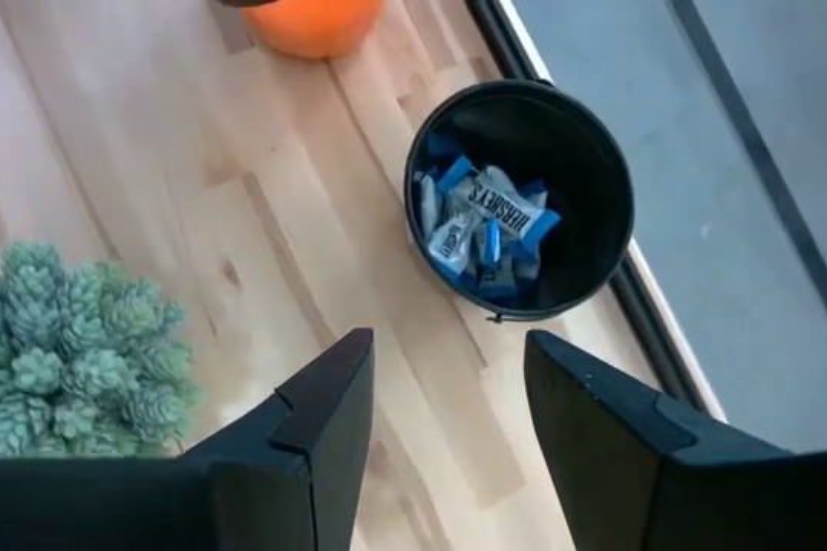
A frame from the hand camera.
Input: Is the black bucket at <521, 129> within 5 cm of the gripper's line of approach?
A) No
B) Yes
Output: A
Input: How far are the gripper fingertips from the spiky green plant?
A) 46.7 cm
B) 32.5 cm
C) 22.7 cm
D) 15.8 cm
Output: C
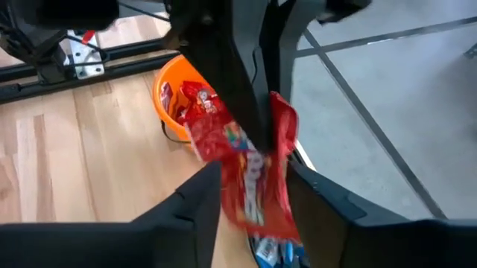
Input: Is the red candy wrapper at <256, 205> within 5 cm of the gripper's line of approach?
A) Yes
B) No
Output: A
